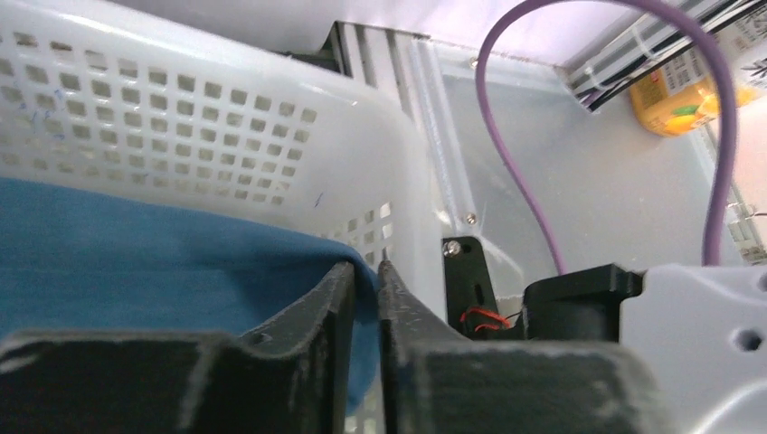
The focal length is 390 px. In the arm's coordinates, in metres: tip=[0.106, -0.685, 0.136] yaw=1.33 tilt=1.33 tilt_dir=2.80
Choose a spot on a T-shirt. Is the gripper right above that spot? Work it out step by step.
T-shirt: at (136, 254)
Going straight down, the gripper lands at: (365, 266)
Error right in the image ≈ -0.087 m
Error up in the image ≈ 0.012 m
Image right, in the arm's axes = (cos(yaw), sin(yaw)) = (cos(1.33), sin(1.33)) = (0.238, 0.971)
Image up, in the arm's axes = (-sin(yaw), cos(yaw)) = (-0.971, 0.238)
Move = error right × image right + error up × image up = -0.087 × (0.238, 0.971) + 0.012 × (-0.971, 0.238) = (-0.032, -0.082) m
Goal = tip + move = (0.106, -0.685) + (-0.032, -0.082) = (0.074, -0.767) m
Length of the move = √((-0.032)² + (-0.082)²) = 0.088 m
Lined up (within 0.02 m)? 0.088 ≥ 0.02, so no
